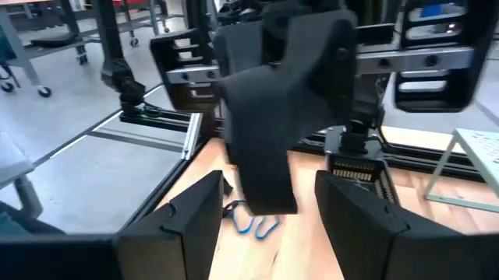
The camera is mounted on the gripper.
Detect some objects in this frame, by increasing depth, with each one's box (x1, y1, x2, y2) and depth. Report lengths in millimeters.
1. light green side table: [425, 128, 499, 212], 362 mm
2. grey rolling workbench: [0, 0, 159, 97], 2790 mm

